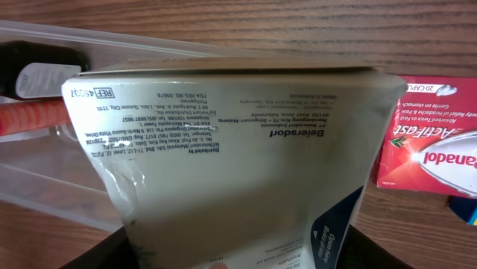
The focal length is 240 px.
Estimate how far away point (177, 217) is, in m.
0.074
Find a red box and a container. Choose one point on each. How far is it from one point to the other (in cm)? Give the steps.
Red box: at (428, 157), depth: about 18.1 cm
Container: at (52, 184), depth: about 31.2 cm
Difference in the image plane: about 38.7 cm
Depth difference = 31.2 - 18.1 = 13.1 cm
Total distance = sqrt(difference in the image plane^2 + depth difference^2) = sqrt(38.7^2 + 13.1^2) = 40.9 cm
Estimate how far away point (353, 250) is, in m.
0.064
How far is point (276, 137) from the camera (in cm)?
6.4
